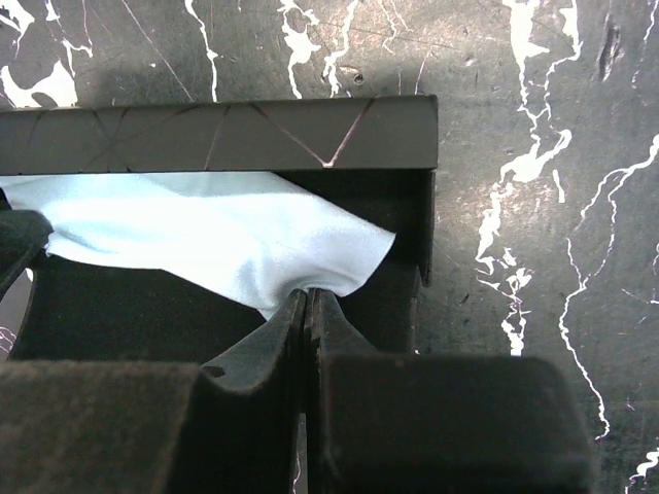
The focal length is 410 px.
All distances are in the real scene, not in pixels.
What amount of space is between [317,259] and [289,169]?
4.2cm

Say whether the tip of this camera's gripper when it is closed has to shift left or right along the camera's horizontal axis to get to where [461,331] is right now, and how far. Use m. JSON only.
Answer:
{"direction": "right", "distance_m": 0.058}

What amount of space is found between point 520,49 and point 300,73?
6.6cm

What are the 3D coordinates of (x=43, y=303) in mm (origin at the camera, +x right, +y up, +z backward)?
(-119, -22, -166)

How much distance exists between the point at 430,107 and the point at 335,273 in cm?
6.4

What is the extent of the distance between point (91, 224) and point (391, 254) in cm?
10.9

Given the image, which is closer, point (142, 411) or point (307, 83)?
point (142, 411)

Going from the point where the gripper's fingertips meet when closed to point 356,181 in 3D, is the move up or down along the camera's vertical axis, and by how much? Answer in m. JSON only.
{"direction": "up", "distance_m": 0.040}

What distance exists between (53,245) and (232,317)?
7.3cm

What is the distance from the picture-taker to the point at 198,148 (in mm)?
110

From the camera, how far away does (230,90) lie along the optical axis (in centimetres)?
13.2

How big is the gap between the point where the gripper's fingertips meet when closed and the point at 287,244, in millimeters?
22

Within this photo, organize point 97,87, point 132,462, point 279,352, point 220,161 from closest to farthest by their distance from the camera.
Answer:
point 132,462 < point 279,352 < point 220,161 < point 97,87

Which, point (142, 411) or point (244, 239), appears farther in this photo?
point (244, 239)

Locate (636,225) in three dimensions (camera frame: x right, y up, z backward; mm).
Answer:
(100, 8, -130)

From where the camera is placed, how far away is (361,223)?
0.136m

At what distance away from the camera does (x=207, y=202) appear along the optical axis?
0.139m

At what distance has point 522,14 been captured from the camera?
0.114 metres

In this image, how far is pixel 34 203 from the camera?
0.469ft

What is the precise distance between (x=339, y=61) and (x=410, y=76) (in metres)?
0.022

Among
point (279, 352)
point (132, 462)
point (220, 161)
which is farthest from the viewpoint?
point (220, 161)

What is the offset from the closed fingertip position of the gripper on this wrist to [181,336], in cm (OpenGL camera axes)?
(-5.1, -1.7, -1.2)

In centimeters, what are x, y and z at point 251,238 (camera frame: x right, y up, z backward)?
(-2.7, 0.4, -14.2)

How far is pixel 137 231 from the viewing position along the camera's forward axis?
0.145m

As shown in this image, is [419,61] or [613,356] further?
[613,356]

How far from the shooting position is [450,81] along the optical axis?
0.122m

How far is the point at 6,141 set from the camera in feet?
0.380
